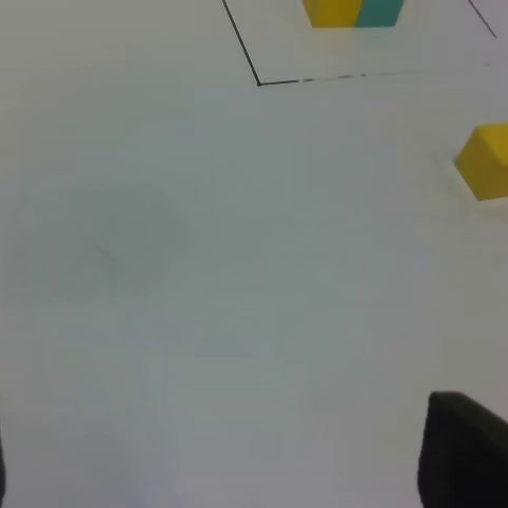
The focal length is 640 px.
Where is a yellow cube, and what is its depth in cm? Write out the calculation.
Position in the image: (499, 160)
Edge pixels: (493, 123), (493, 198)
Span in the image = 198 − 123 = 75 px
Real span ≈ 5.2 cm
Depth = focal length × real span / span in the image = 640 × 5.2 / 75 = 44.4 cm
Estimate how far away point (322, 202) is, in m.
0.448
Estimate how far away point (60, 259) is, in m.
0.401
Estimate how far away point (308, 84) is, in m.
0.519
